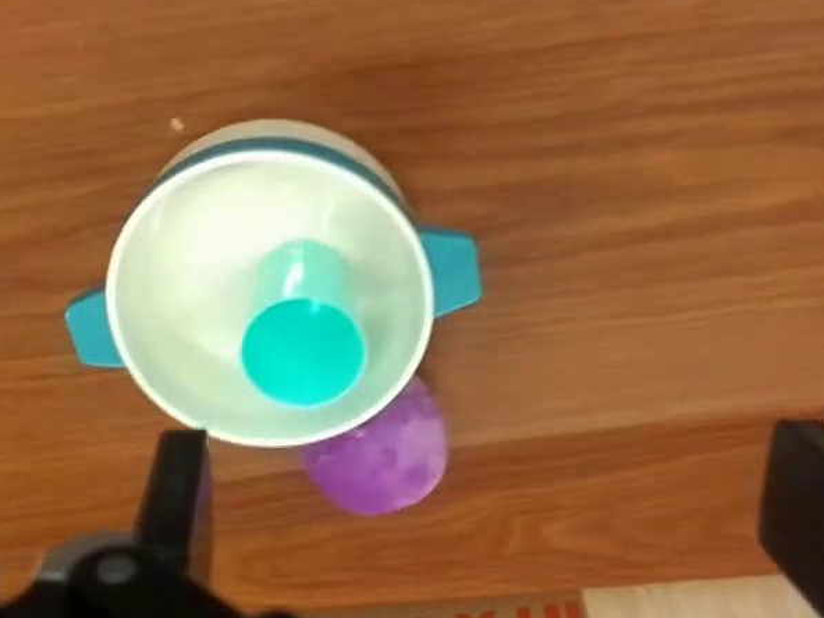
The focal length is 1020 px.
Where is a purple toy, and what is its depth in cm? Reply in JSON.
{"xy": [373, 468], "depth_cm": 42.7}
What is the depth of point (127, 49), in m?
0.404
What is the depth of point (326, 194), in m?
0.377
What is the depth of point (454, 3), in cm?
39.2
